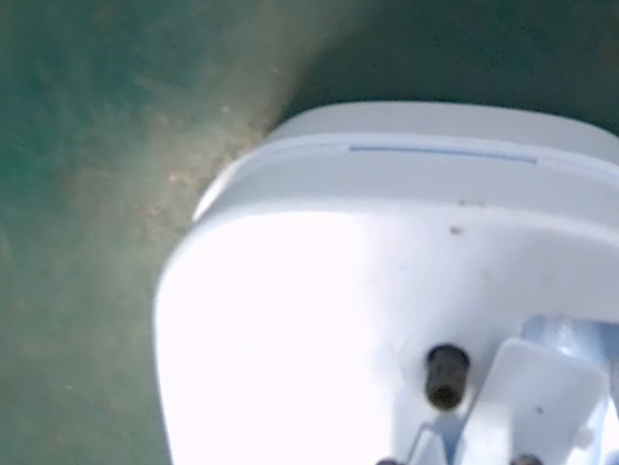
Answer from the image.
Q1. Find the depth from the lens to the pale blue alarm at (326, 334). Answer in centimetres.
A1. 10.5 centimetres

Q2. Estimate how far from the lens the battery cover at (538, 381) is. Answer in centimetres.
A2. 9.8 centimetres

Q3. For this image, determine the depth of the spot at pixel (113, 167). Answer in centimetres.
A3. 15.0 centimetres

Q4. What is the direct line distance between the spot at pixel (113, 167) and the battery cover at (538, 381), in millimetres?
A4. 101 millimetres

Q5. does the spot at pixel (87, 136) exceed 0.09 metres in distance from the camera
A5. Yes

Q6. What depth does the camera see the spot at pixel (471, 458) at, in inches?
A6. 4.2 inches

